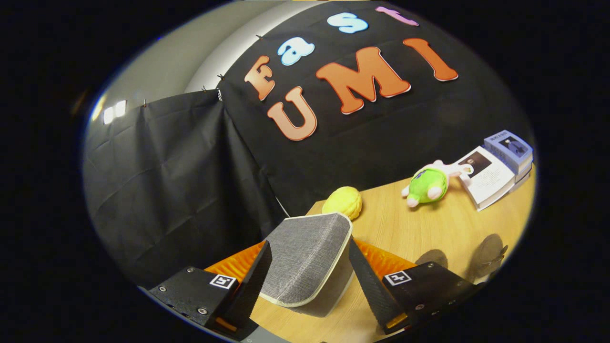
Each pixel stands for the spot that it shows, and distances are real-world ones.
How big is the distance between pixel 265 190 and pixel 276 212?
18.6cm

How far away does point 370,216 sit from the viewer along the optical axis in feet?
1.665

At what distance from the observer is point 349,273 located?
0.901 ft

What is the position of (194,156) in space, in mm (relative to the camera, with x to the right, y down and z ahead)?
(-750, -155, 812)

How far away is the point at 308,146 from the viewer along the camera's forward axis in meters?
0.874

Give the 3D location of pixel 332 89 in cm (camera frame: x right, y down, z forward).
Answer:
(11.1, -48.4, 63.3)

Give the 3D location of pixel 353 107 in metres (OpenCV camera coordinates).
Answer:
(0.201, -0.371, 0.632)

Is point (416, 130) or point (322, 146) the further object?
point (322, 146)

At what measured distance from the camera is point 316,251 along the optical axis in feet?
0.763

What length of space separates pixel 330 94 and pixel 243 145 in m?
0.738

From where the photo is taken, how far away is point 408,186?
47.2 centimetres

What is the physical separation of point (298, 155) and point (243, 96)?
695mm

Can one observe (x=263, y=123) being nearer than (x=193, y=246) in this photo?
No

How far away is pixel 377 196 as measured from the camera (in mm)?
606

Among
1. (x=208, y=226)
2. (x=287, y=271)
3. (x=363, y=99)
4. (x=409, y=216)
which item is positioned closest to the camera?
(x=287, y=271)

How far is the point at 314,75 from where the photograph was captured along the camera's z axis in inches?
25.02

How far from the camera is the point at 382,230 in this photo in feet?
1.334

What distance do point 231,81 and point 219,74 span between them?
0.379 meters

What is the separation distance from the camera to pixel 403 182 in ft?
1.904

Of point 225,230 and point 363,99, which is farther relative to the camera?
point 225,230

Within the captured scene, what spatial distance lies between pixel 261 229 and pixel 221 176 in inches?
19.06

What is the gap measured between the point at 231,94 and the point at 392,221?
1.452m

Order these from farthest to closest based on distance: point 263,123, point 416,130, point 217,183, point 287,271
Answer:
point 263,123 → point 217,183 → point 416,130 → point 287,271
